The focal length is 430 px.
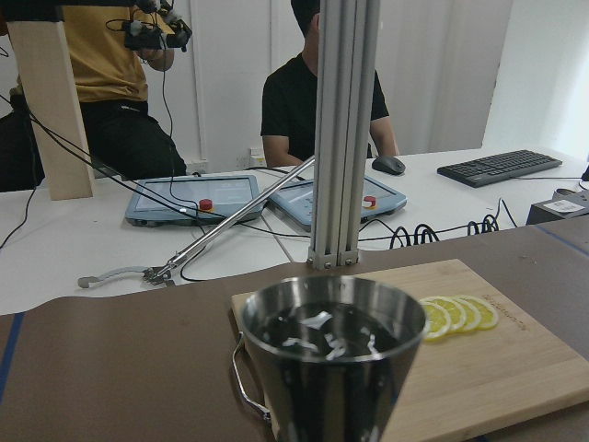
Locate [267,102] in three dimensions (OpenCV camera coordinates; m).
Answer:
(-0.100, -0.436, 1.547)

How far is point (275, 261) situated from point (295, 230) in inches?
5.23

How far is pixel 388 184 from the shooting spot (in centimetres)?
119.6

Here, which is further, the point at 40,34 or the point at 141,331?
the point at 40,34

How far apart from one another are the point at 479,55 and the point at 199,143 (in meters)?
1.57

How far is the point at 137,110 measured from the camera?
1.42 m

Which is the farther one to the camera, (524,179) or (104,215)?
(524,179)

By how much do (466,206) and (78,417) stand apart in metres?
0.96

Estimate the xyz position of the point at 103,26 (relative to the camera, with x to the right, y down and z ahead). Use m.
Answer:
(-0.588, -0.605, 1.310)

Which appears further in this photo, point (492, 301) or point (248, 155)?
point (248, 155)

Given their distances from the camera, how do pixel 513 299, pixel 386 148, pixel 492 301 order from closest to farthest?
pixel 492 301
pixel 513 299
pixel 386 148

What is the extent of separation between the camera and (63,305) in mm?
504

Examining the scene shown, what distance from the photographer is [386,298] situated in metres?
0.19

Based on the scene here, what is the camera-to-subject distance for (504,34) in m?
2.07

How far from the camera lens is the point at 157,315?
0.50m

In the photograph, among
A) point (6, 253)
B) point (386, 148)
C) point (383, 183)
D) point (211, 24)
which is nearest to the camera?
point (6, 253)

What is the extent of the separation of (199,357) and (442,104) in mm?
2396

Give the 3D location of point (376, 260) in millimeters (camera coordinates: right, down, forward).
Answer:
(118, 53, 618)

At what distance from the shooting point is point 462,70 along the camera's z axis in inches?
91.33

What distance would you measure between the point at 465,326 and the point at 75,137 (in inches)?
36.49

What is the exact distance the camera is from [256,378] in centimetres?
41.5

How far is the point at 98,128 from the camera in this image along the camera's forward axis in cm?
134.9
